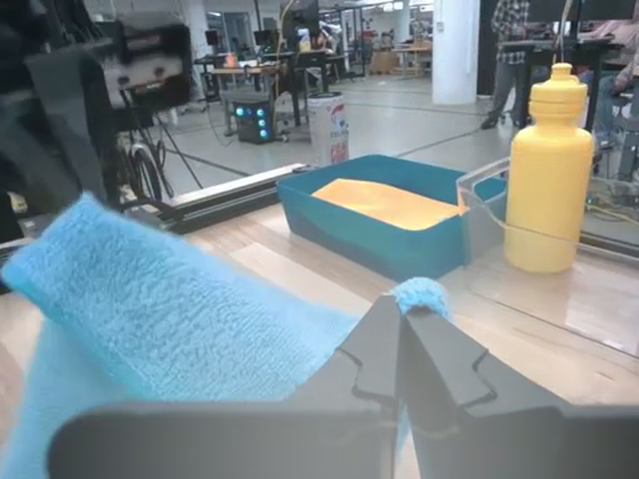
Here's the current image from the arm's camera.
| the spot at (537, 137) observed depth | 380 mm |
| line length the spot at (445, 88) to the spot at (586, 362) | 5621 mm |
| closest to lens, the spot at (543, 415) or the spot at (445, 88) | The spot at (543, 415) |
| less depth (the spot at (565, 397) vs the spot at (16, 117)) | The spot at (16, 117) |
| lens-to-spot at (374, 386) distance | 63 mm |
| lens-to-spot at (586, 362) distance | 305 mm |
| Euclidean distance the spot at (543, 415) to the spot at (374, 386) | 29 mm |
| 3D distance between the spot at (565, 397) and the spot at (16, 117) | 345 mm |
